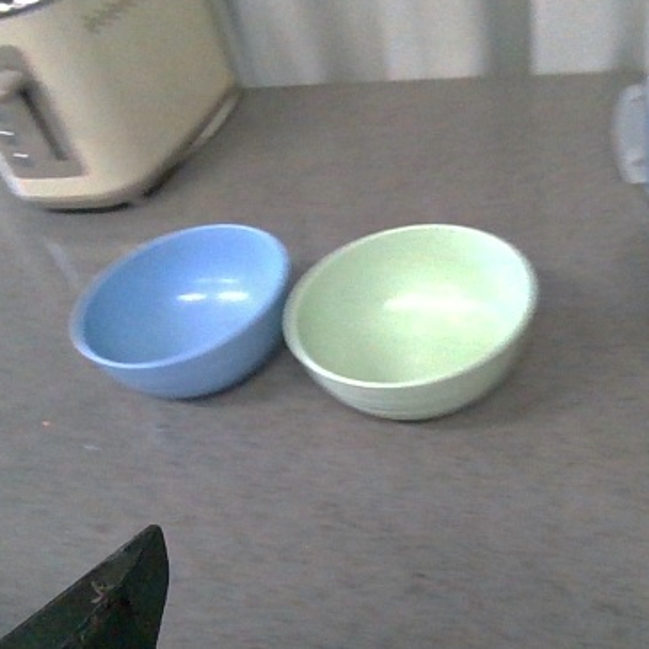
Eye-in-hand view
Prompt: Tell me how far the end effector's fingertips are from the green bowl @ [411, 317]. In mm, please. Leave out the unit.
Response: 329

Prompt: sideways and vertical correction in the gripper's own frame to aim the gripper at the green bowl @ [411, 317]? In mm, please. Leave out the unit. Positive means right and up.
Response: 7, -106

